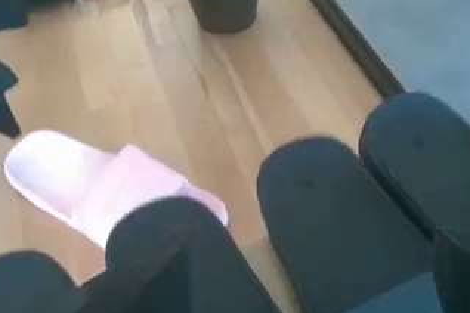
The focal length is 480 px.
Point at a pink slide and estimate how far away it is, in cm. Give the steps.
Location: (87, 183)
Edges: (87, 236), (141, 150)
Size in pixels = √((141 - 87)² + (236 - 150)²) = 102 px
Physical size ≈ 11.0 cm
Distance = focal length × physical size / size in pixels = 480 × 11.0 / 102 = 51.8 cm
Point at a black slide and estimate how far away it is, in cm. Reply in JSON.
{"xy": [353, 250], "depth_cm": 27.9}
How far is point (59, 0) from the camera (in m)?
0.709
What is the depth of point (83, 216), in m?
0.491
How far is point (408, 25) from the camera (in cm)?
208.4
